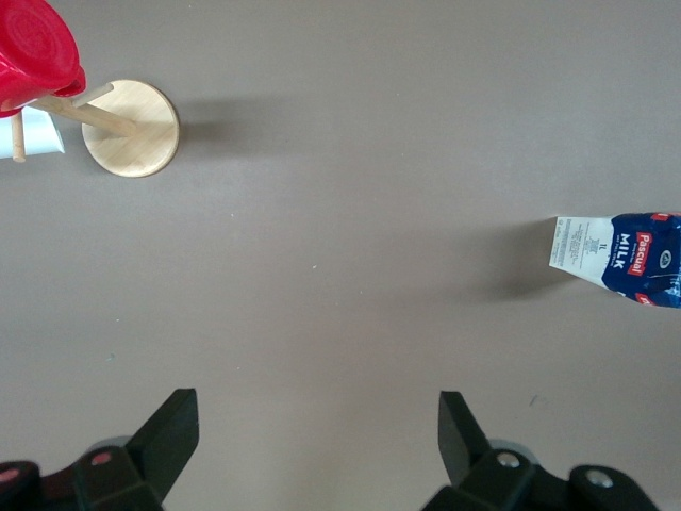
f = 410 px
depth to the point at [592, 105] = 551 millimeters
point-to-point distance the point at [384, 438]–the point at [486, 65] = 546 millimeters
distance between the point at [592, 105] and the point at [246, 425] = 664 millimeters
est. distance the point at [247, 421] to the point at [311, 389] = 108 millimeters
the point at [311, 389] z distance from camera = 605 millimeters
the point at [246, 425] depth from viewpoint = 613 millimeters
